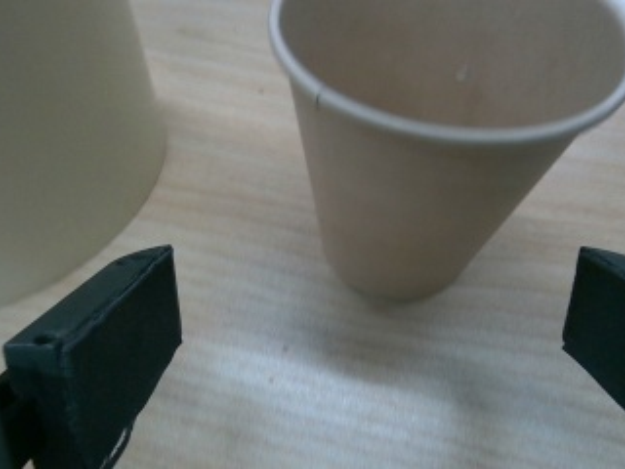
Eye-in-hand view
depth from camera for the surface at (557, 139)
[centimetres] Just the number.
6.7
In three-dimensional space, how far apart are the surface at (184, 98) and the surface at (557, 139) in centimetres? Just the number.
17.0
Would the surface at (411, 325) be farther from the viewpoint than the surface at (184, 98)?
No
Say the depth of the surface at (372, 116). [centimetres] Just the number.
6.8
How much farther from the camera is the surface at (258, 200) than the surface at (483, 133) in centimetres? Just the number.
9.9
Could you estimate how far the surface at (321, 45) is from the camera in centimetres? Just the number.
11.1
